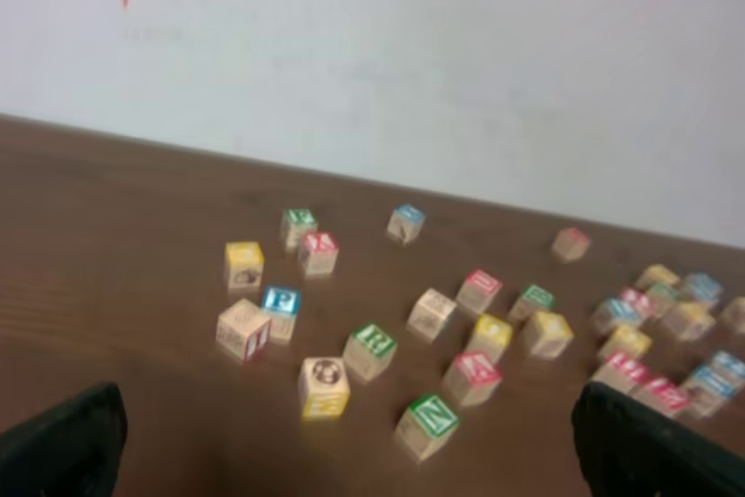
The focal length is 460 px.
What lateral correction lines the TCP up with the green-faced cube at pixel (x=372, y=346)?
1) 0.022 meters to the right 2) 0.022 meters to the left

1) 0.022 meters to the right

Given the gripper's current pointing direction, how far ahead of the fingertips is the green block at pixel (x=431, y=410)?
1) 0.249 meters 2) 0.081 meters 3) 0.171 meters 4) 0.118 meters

3) 0.171 meters

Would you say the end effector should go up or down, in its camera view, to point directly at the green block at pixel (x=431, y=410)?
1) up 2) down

2) down

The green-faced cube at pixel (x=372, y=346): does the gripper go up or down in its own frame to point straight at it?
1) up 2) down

2) down

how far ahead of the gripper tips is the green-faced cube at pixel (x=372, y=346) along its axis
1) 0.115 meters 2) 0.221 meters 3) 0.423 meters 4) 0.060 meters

2) 0.221 meters

